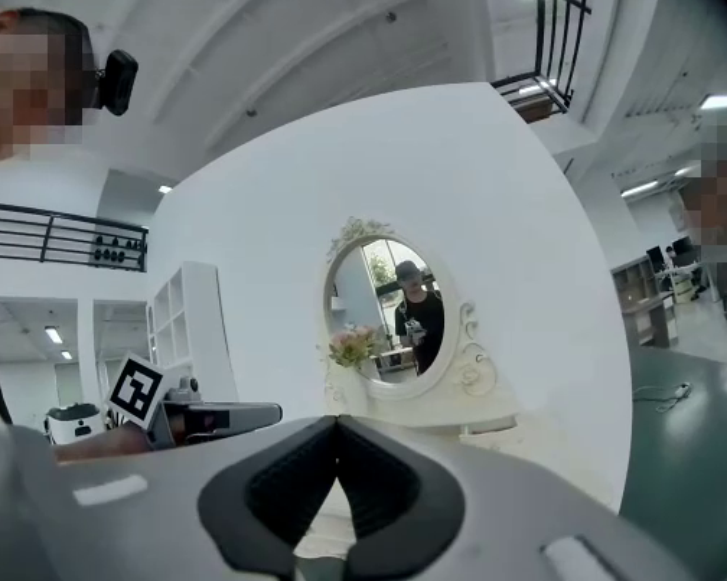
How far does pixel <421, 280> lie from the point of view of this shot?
78.4 cm
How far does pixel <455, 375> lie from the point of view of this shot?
67.8 cm
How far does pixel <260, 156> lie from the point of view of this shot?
128.1 cm
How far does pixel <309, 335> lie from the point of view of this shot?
96.8 cm
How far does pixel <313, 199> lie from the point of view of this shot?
103.1 cm
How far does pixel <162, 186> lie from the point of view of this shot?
327.2 cm
